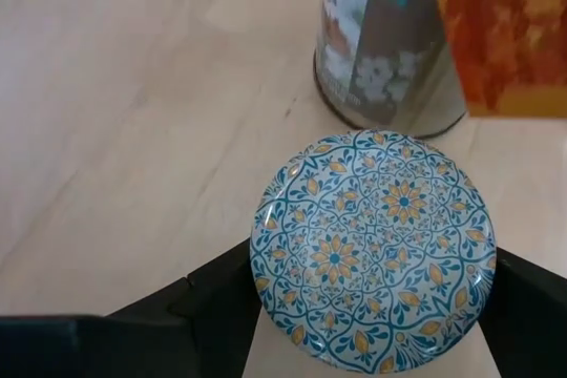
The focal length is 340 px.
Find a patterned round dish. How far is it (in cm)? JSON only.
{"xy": [374, 249], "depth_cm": 8.2}
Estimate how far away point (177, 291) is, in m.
0.07
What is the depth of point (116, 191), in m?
0.13
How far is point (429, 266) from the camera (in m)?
0.08
